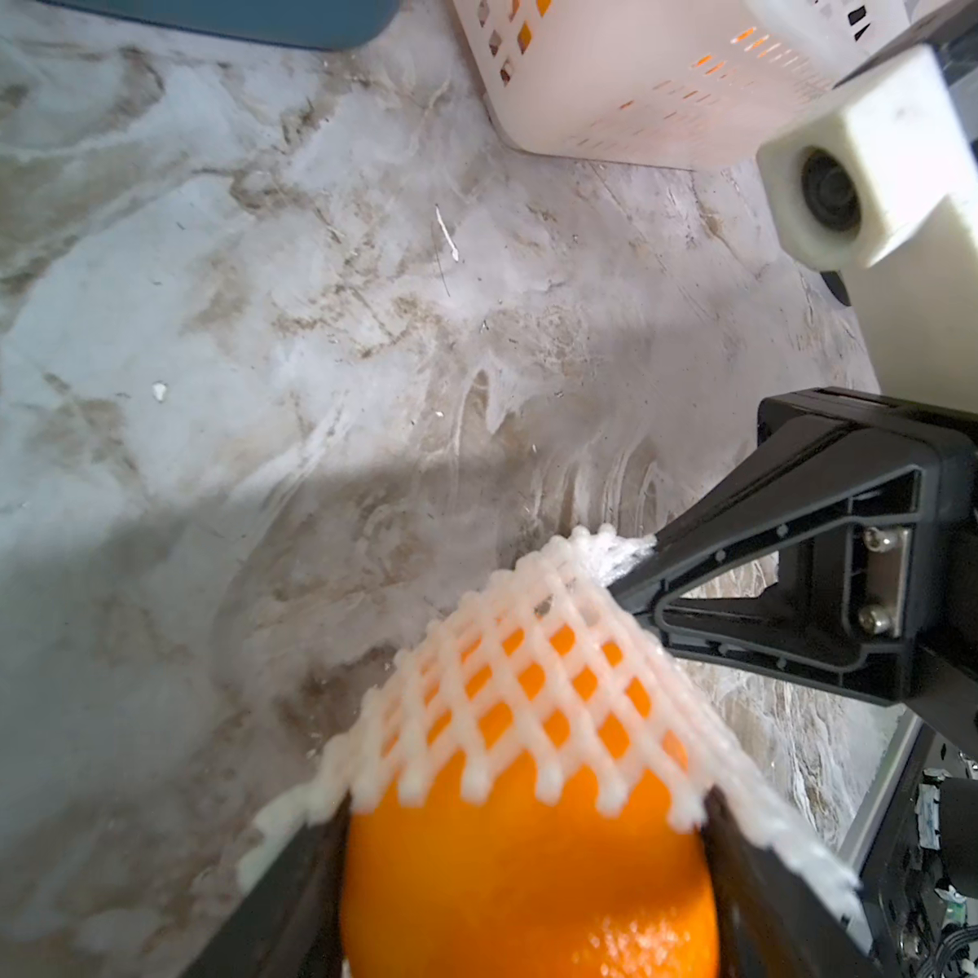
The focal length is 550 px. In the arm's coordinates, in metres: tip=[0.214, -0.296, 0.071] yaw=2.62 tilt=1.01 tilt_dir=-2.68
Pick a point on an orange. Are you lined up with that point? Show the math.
Orange: pixel (512, 884)
Spot straight below the gripper: (523, 819)
Gap right in the image ≈ -0.017 m
Gap up in the image ≈ -0.003 m
Image right, in the arm's axes = (cos(yaw), sin(yaw)) = (cos(2.62), sin(2.62)) = (-0.867, 0.498)
Image up, in the arm's axes = (-sin(yaw), cos(yaw)) = (-0.498, -0.867)
Move = gap right * image right + gap up * image up = -0.017 * (-0.867, 0.498) + (-0.003) * (-0.498, -0.867) = (0.016, -0.006) m
Goal = tip + move = (0.214, -0.296) + (0.016, -0.006) = (0.230, -0.302) m
Length of the move = sqrt(0.016^2 + (-0.006)^2) = 0.017 m
Lined up (within 0.02 m)? 0.017 < 0.02, so yes
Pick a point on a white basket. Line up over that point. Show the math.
White basket: pixel (658, 83)
Spot straight below the gripper: (523, 819)
Gap right in the image ≈ 0.050 m
Gap up in the image ≈ 0.197 m
Image right, in the arm's axes = (cos(yaw), sin(yaw)) = (cos(2.62), sin(2.62)) = (-0.867, 0.498)
Image up, in the arm's axes = (-sin(yaw), cos(yaw)) = (-0.498, -0.867)
Move = gap right * image right + gap up * image up = 0.050 * (-0.867, 0.498) + 0.197 * (-0.498, -0.867) = (-0.141, -0.146) m
Goal = tip + move = (0.214, -0.296) + (-0.141, -0.146) = (0.073, -0.442) m
Length of the move = sqrt((-0.141)^2 + (-0.146)^2) = 0.203 m
Lined up before moving (within 0.02 m)? 0.203 >= 0.02, so no
